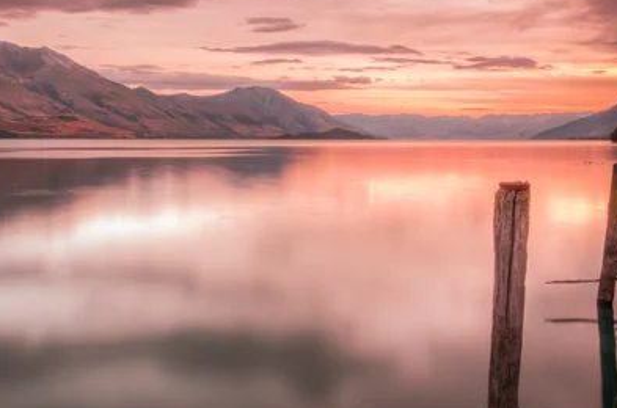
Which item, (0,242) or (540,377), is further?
(0,242)

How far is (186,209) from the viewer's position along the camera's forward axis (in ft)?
156

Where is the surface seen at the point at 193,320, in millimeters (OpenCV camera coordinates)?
(-3196, 3259, 18720)

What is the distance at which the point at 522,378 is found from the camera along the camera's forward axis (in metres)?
14.5

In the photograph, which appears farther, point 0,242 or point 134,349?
point 0,242

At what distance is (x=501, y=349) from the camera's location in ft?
33.2

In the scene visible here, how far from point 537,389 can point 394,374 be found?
9.31 ft

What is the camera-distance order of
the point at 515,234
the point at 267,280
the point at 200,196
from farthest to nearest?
the point at 200,196 > the point at 267,280 > the point at 515,234

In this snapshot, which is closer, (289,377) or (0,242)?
(289,377)

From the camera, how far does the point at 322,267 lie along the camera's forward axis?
1089 inches

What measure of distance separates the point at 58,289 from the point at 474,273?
50.6 feet

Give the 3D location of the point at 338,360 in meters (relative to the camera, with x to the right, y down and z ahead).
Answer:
(0.66, 3.56, 15.60)

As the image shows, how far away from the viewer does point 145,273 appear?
25.3 meters

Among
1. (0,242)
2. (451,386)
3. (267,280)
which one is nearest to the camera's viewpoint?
(451,386)

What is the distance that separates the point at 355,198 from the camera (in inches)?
2293

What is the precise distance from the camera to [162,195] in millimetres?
56826

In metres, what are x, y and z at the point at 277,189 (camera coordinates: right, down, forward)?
(-3.16, -1.48, 67.32)

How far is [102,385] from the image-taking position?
522 inches

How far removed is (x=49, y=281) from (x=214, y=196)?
34.2 metres

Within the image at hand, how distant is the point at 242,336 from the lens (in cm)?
1730

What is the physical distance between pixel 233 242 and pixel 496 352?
24.7 metres

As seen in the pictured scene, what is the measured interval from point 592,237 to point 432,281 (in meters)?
16.1

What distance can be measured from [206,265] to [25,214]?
20.0 meters
